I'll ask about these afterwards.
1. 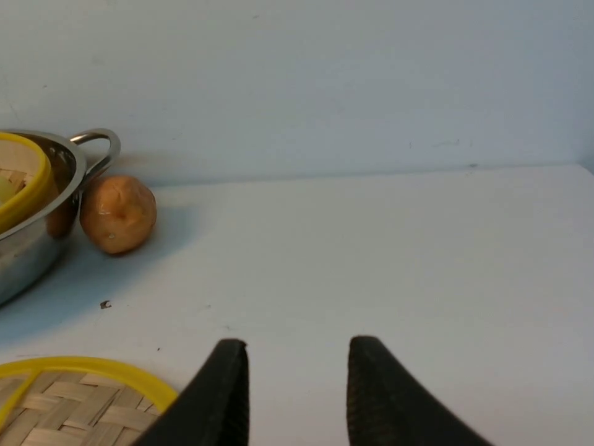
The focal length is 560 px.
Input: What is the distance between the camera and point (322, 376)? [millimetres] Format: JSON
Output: {"estimate_mm": 351}
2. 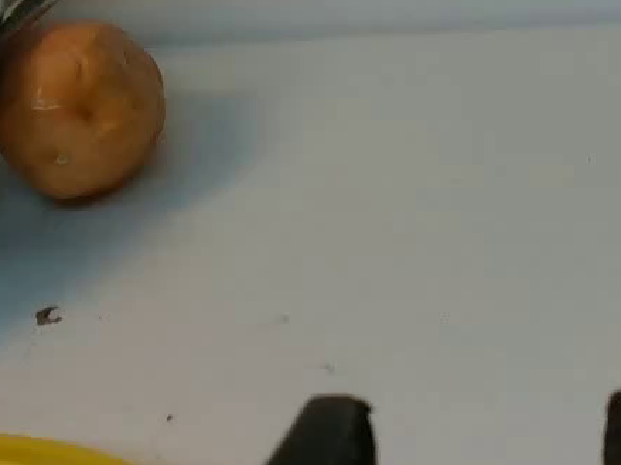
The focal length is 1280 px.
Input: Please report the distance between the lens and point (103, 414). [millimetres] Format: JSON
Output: {"estimate_mm": 400}
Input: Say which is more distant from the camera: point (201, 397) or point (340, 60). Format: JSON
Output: {"estimate": "point (340, 60)"}
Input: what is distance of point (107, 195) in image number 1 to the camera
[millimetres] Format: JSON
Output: {"estimate_mm": 461}
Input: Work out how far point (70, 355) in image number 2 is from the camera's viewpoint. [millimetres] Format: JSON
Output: {"estimate_mm": 426}
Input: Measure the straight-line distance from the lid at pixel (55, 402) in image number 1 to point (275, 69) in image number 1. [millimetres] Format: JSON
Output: {"estimate_mm": 365}
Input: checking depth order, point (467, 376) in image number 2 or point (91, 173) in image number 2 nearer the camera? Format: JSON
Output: {"estimate": "point (467, 376) in image number 2"}
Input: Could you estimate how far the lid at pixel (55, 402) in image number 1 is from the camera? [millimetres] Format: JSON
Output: {"estimate_mm": 305}
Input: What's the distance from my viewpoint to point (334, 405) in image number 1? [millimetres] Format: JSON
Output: {"estimate_mm": 331}
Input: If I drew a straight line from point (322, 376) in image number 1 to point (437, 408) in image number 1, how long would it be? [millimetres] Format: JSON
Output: {"estimate_mm": 274}
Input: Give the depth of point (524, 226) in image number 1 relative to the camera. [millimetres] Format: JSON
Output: {"estimate_mm": 495}
